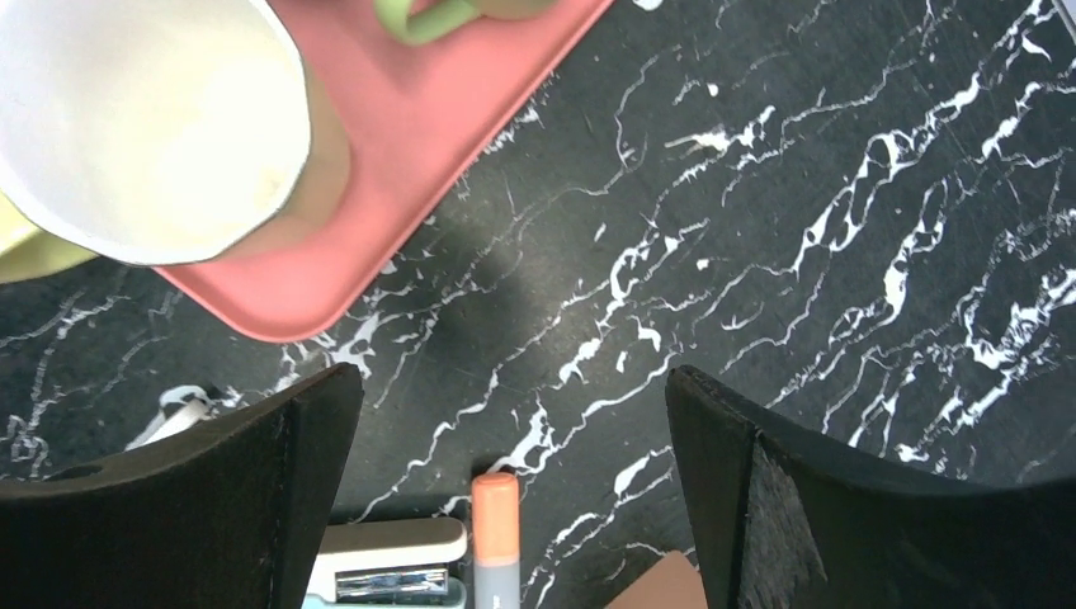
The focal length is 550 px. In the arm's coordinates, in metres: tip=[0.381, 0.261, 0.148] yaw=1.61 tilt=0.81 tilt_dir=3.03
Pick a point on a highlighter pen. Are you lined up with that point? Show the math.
Highlighter pen: at (495, 487)
Where the gripper would land, going straight down: (481, 325)
Gap right in the picture ≈ 0.005 m
Gap up in the picture ≈ -0.079 m
Picture right, in the arm's axes = (cos(yaw), sin(yaw)) = (cos(1.61), sin(1.61)) = (-0.039, 0.999)
Picture up, in the arm's axes = (-sin(yaw), cos(yaw)) = (-0.999, -0.039)
Move = gap right · picture right + gap up · picture up = 0.005 · (-0.039, 0.999) + (-0.079) · (-0.999, -0.039) = (0.079, 0.008) m
Goal = tip + move = (0.381, 0.261) + (0.079, 0.008) = (0.460, 0.269) m
Distance to move = √(0.079² + 0.008²) = 0.079 m
Lined up (within 0.02 m)? 0.079 ≥ 0.02, so no
